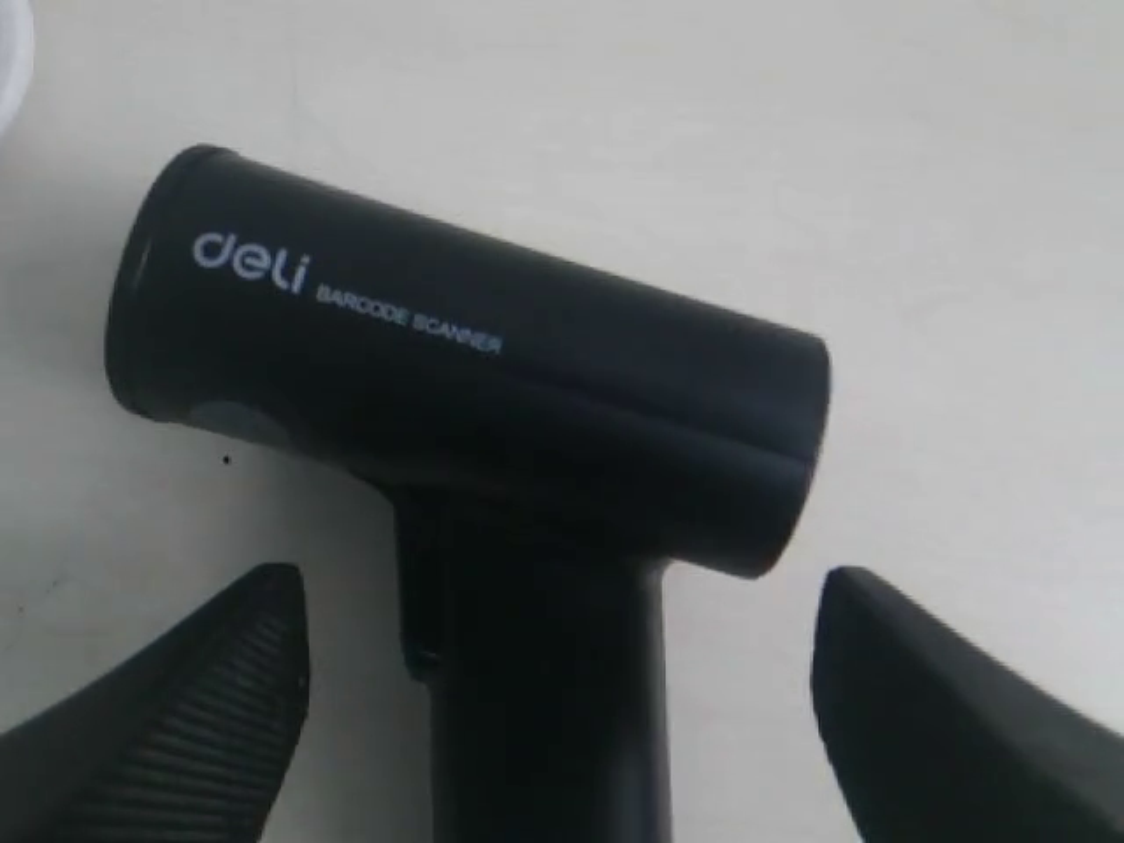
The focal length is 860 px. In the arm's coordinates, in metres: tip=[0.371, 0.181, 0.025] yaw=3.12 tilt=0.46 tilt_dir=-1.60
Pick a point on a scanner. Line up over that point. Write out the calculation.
Scanner: at (473, 394)
Going straight down, the gripper lands at: (569, 626)
Gap right in the picture ≈ -0.014 m
Gap up in the picture ≈ 0.032 m
Picture right, in the arm's axes = (cos(yaw), sin(yaw)) = (cos(3.12), sin(3.12)) = (-1.000, 0.022)
Picture up, in the arm's axes = (-sin(yaw), cos(yaw)) = (-0.022, -1.000)
Move = gap right * picture right + gap up * picture up = -0.014 * (-1.000, 0.022) + 0.032 * (-0.022, -1.000) = (0.013, -0.032) m
Goal = tip + move = (0.371, 0.181) + (0.013, -0.032) = (0.384, 0.149) m
Length of the move = sqrt(0.013^2 + (-0.032)^2) = 0.035 m
Lined up before the move (within 0.02 m)? 0.035 >= 0.02, so no
